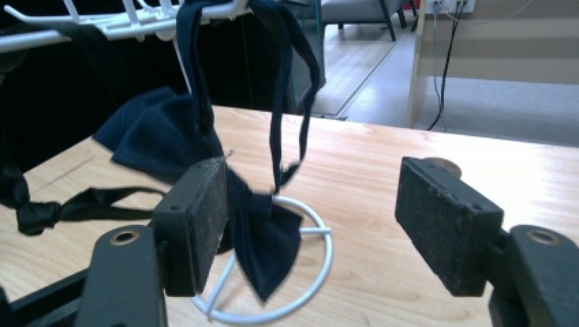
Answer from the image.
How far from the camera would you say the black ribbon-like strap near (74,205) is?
5.4 inches.
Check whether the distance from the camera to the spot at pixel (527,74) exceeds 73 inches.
No.
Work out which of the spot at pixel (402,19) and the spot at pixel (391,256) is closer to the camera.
The spot at pixel (391,256).
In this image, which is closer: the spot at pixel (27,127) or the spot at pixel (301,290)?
The spot at pixel (301,290).
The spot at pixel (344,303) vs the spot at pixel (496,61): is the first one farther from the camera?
No.
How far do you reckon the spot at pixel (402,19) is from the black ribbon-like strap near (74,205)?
143.9 inches.
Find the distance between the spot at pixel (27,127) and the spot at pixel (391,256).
43.3 inches.
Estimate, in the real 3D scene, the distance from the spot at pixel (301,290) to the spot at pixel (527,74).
53.6 inches.
